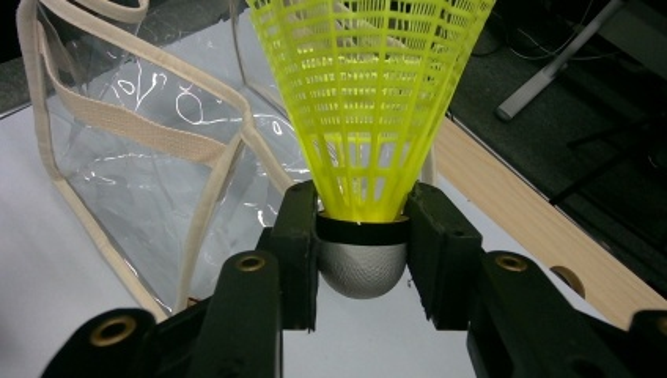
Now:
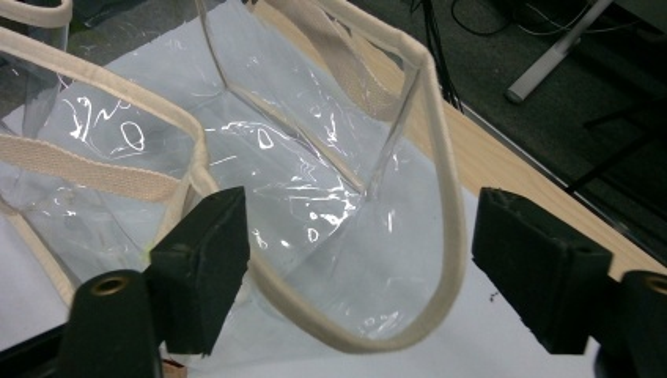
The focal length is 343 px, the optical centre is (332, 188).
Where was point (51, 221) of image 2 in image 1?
[91, 185]
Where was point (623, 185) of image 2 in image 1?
[601, 202]
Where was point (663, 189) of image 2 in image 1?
[637, 208]
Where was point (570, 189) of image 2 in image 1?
[552, 203]
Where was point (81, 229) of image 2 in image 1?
[116, 195]
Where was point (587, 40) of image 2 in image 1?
[573, 66]
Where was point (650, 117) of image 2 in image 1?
[628, 141]
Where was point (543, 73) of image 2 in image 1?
[531, 94]
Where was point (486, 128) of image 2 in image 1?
[476, 142]
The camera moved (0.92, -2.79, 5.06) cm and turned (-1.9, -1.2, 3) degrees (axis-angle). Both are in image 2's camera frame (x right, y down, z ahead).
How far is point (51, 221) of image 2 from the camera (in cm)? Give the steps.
Match in image 1: (91, 185)
Lens distortion: small
Without the rotation = (91, 185) rotated by (1.9, 1.2, -3) degrees = (101, 186)
Parallax in x = 101 - 51 = 50 px
Pixels from centre = 101 - 332 = -231 px
Depth = (focal length * move right - pixels from centre * move ahead) / parallax = (343 * 0.92 - (-231) * 5.06) / 50 = (315.56 - (-1168.86)) / 50 = 1484.42 / 50 = 29.7 cm
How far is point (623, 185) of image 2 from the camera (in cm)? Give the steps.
Match in image 1: (601, 202)
Lens distortion: small
Without the rotation = (601, 202) rotated by (1.9, 1.2, -3) degrees = (613, 176)
Parallax in x = 613 - 623 = -10 px
Pixels from centre = 613 - 332 = 281 px
Depth = (focal length * move right - pixels from centre * move ahead) / parallax = (343 * 0.92 - 281 * 5.06) / (-10) = (315.56 - 1421.86) / (-10) = -1106.3 / (-10) = 110.6 cm
